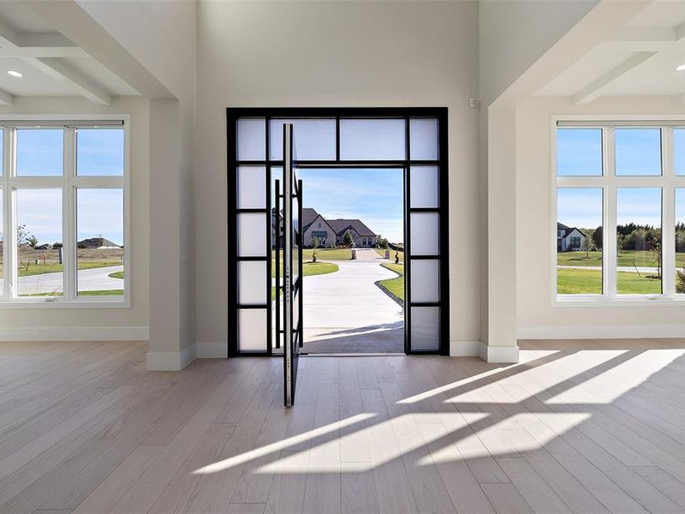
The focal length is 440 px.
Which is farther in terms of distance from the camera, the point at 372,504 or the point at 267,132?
the point at 267,132

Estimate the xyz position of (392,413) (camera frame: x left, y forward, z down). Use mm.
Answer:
(-361, 3142, 1127)

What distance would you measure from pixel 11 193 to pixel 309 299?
4670 mm

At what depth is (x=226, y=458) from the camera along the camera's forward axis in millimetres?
2451

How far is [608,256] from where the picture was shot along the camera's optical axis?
5904mm

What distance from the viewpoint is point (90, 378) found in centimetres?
403

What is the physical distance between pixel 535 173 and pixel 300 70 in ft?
10.6

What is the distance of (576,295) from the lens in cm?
583

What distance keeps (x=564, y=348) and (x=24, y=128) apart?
7436 mm

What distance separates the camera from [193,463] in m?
2.41

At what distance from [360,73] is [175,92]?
77.8 inches

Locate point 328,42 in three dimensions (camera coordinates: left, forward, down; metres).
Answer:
(0.16, 4.81, -2.37)

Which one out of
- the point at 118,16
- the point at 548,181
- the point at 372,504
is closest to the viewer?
the point at 372,504

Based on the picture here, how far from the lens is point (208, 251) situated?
4.78 metres

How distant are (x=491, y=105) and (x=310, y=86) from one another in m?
1.95

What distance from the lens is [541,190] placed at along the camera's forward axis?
5.65 meters

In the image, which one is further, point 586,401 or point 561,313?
point 561,313

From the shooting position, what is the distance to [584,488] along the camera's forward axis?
215cm

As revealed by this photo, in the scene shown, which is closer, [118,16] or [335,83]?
[118,16]

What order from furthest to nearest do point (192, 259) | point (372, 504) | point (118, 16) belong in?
1. point (192, 259)
2. point (118, 16)
3. point (372, 504)

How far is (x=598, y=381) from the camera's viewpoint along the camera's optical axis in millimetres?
3880

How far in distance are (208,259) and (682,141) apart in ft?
21.0

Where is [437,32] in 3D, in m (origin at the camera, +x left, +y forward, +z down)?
(-1.04, 4.81, -2.48)
